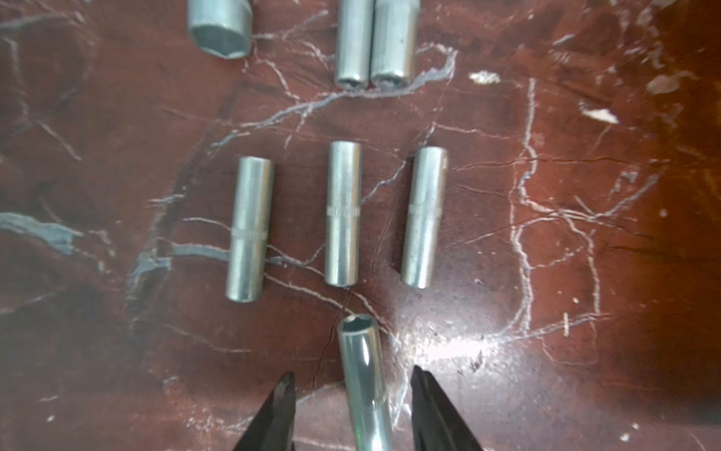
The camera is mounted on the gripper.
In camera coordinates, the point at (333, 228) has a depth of 100 millimetres.
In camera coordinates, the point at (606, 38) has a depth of 112 millimetres.
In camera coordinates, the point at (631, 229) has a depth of 122 millimetres.
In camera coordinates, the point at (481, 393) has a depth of 124 millimetres.
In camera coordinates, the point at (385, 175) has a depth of 109 millimetres.
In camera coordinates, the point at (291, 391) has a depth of 88 millimetres.
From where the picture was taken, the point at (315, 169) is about 106 millimetres away.
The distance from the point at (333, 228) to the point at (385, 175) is 28 millimetres.
